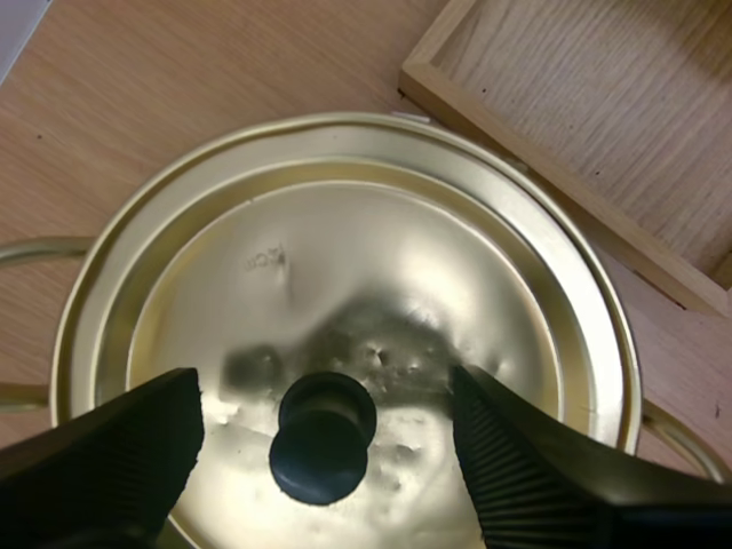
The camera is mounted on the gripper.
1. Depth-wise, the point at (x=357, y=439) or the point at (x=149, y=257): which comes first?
The point at (x=357, y=439)
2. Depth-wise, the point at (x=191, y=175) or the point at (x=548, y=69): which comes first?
The point at (x=191, y=175)
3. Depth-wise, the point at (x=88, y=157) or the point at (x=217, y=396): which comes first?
The point at (x=217, y=396)
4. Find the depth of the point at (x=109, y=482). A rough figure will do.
Around 8 centimeters
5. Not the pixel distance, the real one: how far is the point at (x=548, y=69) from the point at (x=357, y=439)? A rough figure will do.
Around 16 centimeters
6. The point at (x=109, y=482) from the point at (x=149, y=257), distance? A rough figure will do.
Around 7 centimeters
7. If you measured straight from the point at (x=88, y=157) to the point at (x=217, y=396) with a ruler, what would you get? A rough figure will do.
Around 14 centimeters
